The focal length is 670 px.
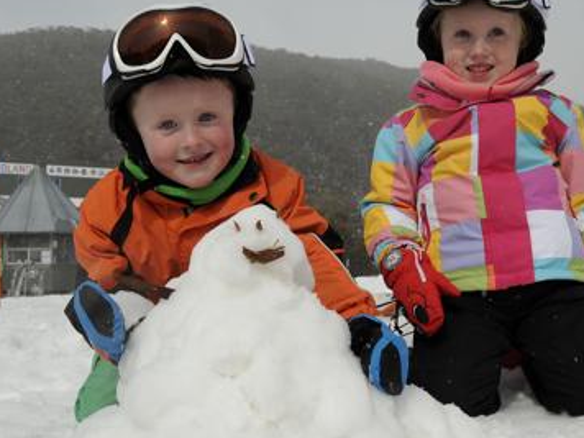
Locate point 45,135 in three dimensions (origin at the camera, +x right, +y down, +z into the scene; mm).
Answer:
(-23357, -7907, 63018)

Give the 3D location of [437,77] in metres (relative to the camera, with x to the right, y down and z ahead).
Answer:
(0.56, -0.55, 2.61)

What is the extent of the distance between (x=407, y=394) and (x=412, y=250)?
66 centimetres

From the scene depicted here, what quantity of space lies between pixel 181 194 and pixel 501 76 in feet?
4.43

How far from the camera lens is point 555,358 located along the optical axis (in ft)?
7.56

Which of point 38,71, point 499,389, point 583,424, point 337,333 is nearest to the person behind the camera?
point 337,333

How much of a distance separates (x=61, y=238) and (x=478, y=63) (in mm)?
13403

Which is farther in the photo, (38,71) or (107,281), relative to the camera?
(38,71)

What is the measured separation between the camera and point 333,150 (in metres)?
64.8

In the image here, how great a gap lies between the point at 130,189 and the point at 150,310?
0.45m

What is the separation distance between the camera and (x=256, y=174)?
90.8 inches

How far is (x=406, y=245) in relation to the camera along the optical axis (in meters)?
2.42

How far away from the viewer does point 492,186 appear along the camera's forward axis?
249cm

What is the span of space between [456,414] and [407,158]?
44.7 inches

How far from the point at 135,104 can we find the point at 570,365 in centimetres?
167

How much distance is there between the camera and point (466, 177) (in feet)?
8.33

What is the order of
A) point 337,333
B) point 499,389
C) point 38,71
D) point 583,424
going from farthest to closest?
1. point 38,71
2. point 499,389
3. point 583,424
4. point 337,333

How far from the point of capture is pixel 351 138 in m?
68.8

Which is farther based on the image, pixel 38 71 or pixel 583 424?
pixel 38 71

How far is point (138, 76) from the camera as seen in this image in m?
2.04

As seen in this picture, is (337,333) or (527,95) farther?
(527,95)

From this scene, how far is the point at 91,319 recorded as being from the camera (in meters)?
1.84

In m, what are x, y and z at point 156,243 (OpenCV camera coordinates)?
(-0.45, 0.08, 2.20)
